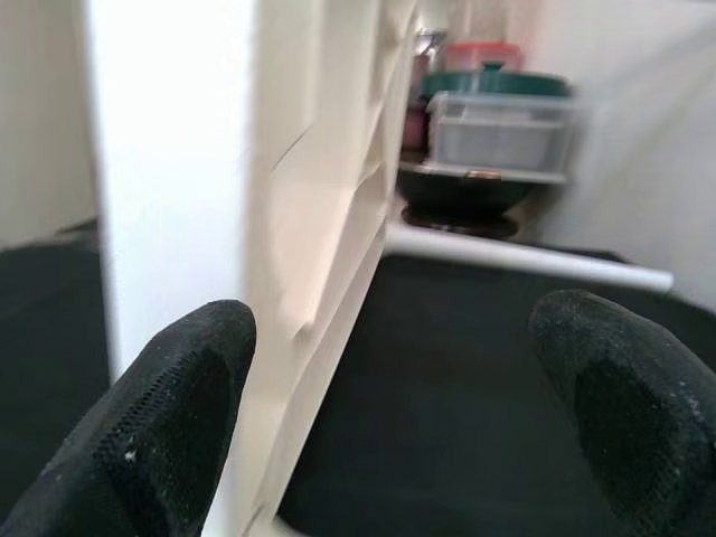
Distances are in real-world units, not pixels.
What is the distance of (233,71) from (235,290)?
0.052 meters

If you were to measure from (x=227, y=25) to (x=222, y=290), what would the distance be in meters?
0.061

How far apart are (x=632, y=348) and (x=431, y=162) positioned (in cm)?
101.5

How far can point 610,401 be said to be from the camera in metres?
0.074

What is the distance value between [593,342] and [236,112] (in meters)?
0.088

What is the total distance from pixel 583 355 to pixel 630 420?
0.014 meters

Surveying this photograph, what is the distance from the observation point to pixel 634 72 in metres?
0.817

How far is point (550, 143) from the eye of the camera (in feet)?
3.231

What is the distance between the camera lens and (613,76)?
0.853 meters

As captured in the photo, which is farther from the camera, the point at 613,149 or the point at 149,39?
the point at 613,149

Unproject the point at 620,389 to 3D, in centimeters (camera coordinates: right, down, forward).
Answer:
(4.1, 2.0, 7.1)

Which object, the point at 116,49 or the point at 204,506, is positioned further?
the point at 116,49

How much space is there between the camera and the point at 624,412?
0.070m

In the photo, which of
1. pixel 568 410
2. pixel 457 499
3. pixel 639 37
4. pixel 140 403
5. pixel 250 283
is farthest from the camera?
pixel 639 37

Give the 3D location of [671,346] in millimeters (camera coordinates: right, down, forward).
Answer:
(48, 13, 69)

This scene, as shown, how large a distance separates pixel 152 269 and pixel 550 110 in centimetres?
101.8

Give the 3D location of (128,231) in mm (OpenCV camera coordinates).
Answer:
(-58, -7, 115)

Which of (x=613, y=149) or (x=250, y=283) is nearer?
(x=250, y=283)

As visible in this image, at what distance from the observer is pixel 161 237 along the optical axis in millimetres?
115

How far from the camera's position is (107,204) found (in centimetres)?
11.4

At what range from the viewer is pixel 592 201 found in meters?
0.874

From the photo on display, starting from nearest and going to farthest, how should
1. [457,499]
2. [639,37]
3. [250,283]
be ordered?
[250,283] → [457,499] → [639,37]

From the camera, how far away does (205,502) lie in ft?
0.245
